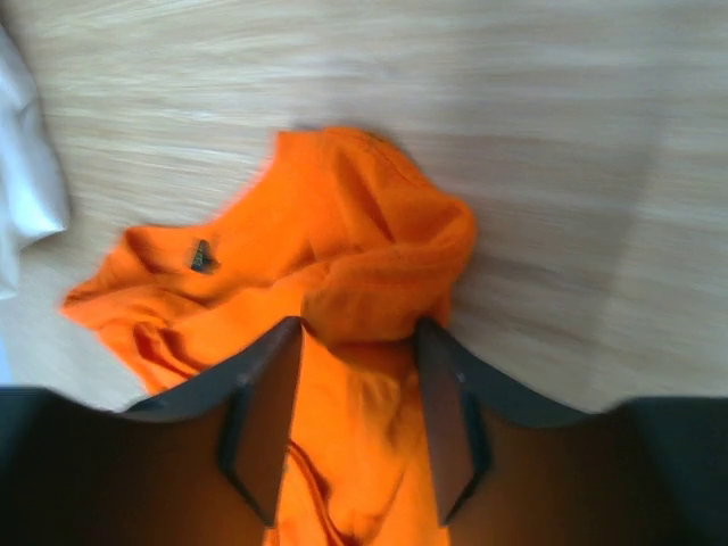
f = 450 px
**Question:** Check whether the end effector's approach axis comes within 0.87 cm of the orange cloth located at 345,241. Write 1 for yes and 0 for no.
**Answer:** 0

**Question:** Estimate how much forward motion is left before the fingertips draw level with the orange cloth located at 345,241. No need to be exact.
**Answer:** 2 cm

